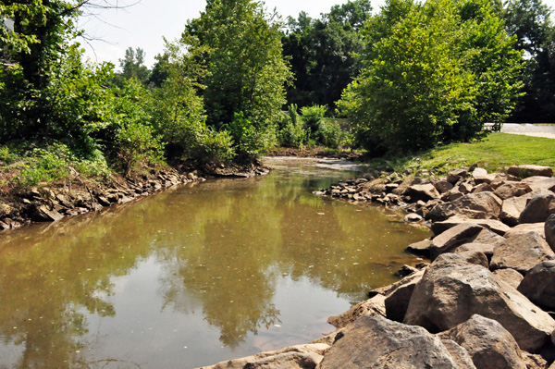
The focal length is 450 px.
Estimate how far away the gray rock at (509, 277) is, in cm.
545.7
